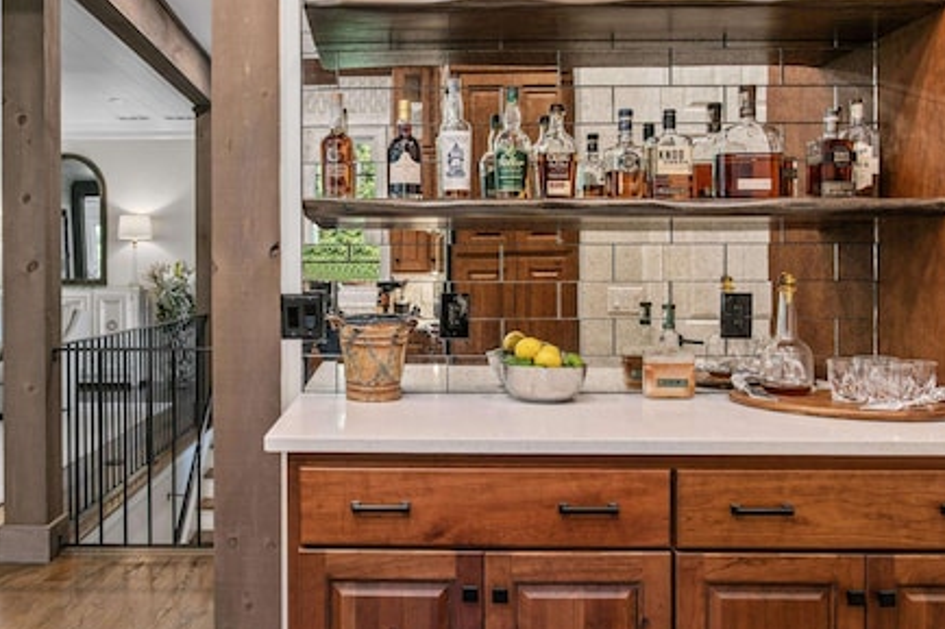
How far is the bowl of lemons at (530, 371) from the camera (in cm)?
201.0
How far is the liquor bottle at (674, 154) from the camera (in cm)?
205.3
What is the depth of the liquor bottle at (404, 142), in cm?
206.6
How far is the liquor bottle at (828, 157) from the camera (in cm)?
204.9
